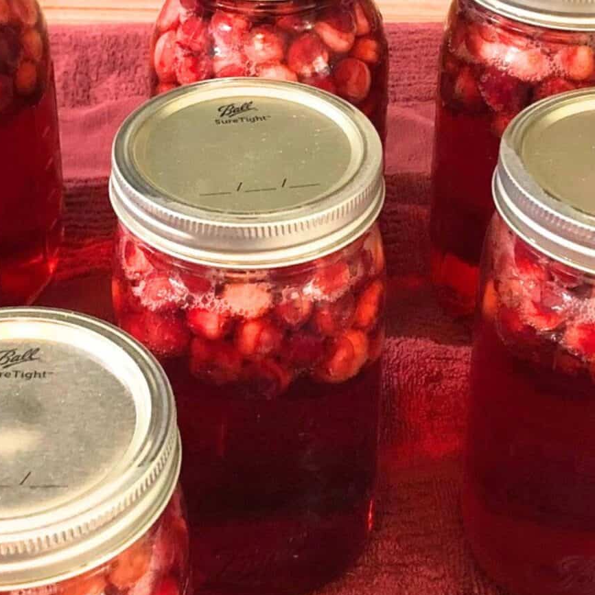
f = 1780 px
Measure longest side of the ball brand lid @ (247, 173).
Approx. 8.9cm

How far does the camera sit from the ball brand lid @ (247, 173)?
Approx. 58.8cm

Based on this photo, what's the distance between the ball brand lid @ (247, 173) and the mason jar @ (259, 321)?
Approx. 5.0cm

